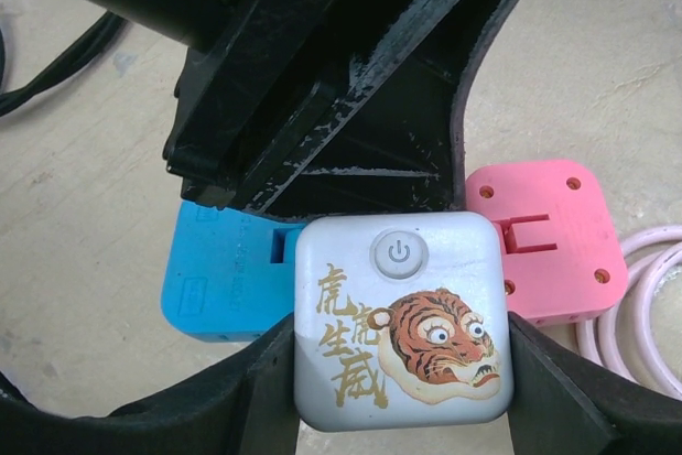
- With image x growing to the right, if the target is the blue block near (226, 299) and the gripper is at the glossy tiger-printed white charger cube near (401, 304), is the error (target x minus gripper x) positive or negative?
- negative
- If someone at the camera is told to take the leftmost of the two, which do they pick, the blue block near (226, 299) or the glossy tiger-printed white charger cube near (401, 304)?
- the blue block
